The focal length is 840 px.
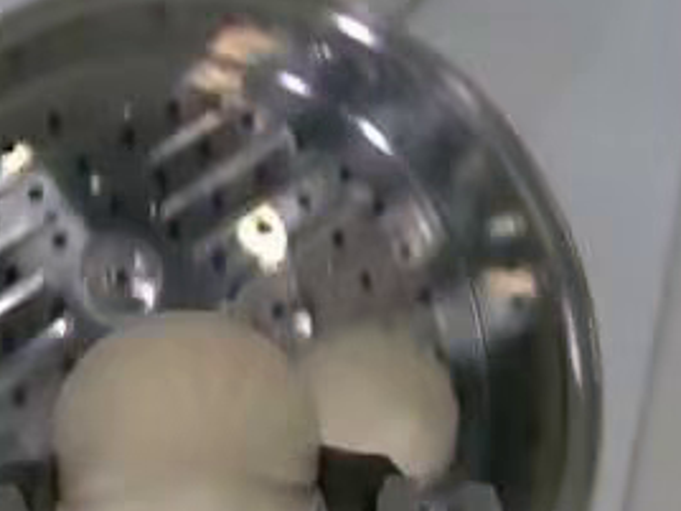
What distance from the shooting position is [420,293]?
0.396 metres

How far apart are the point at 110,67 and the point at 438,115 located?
0.140 m

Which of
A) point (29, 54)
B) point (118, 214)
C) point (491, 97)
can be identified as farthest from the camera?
point (491, 97)

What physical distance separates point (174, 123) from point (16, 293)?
4.13 inches

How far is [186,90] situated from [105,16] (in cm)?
7.7

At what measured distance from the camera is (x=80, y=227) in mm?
356

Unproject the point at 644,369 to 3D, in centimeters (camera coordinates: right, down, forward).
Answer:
(19.6, 7.6, 59.9)

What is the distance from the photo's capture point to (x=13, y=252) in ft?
1.129

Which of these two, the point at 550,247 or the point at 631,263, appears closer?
the point at 550,247

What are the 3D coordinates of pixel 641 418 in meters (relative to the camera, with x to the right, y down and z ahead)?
(0.193, 0.108, 0.595)

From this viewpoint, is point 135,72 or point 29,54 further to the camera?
point 135,72

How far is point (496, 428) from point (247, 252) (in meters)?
0.130

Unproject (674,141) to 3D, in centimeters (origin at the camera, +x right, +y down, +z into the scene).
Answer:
(22.2, -7.7, 63.0)

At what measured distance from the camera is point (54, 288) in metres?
0.347

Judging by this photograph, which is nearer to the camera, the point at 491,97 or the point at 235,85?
the point at 235,85

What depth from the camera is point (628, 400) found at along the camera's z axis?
59.6 cm

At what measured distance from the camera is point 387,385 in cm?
34.9

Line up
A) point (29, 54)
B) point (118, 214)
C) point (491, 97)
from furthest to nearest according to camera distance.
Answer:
point (491, 97) → point (118, 214) → point (29, 54)

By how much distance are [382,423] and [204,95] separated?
0.166 metres

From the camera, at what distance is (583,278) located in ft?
1.137

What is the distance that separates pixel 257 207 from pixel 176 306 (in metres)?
0.060

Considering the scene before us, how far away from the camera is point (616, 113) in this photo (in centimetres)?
62.2

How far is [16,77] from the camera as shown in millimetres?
328
